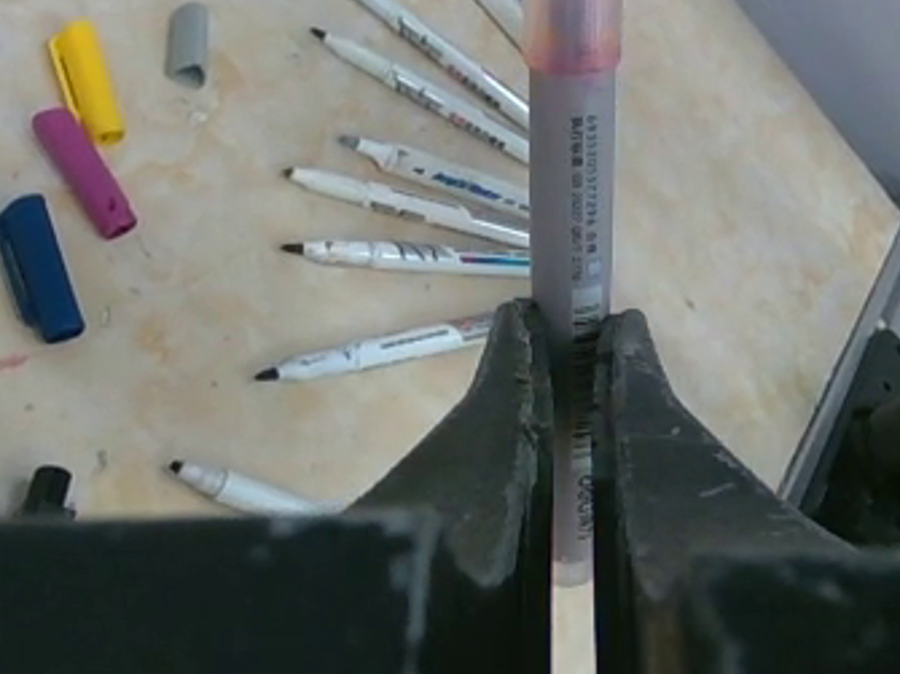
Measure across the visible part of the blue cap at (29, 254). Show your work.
Real size ≈ 4.1 cm
Edges: (13, 202), (58, 343)
Apparent size = √((58 - 13)² + (343 - 202)²) = 148 px
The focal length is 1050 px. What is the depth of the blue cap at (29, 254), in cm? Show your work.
Distance from the camera = focal length · real size / apparent size = 1050 · 4.1 / 148 = 29.1 cm
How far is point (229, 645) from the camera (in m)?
0.032
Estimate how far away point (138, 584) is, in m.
0.033
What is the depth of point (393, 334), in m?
0.358
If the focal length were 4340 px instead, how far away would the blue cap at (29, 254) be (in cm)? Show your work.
Distance from the camera = focal length · real size / apparent size = 4340 · 4.1 / 148 = 120.2 cm
